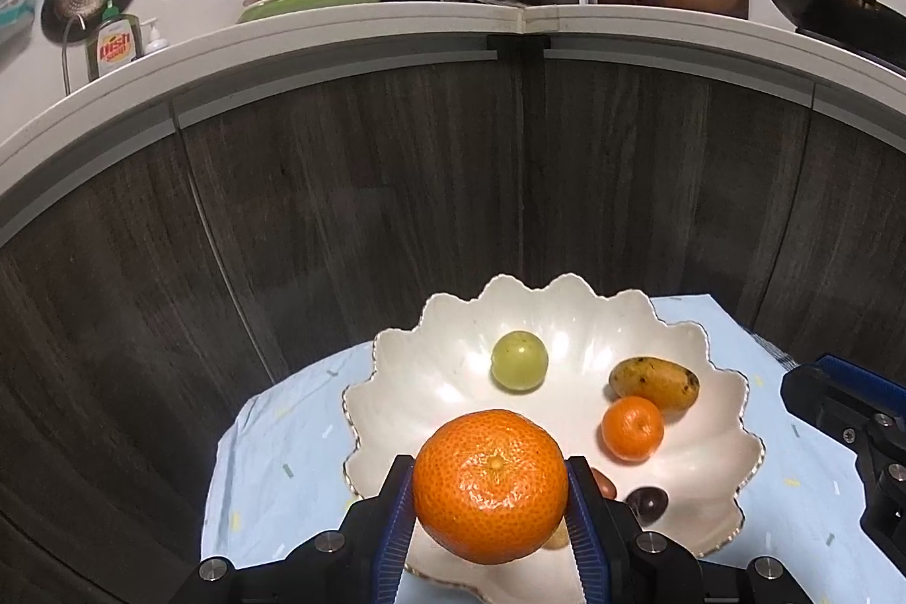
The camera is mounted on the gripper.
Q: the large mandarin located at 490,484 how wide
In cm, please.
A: about 4.1 centimeters
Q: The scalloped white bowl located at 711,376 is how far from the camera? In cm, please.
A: about 28.0 centimeters
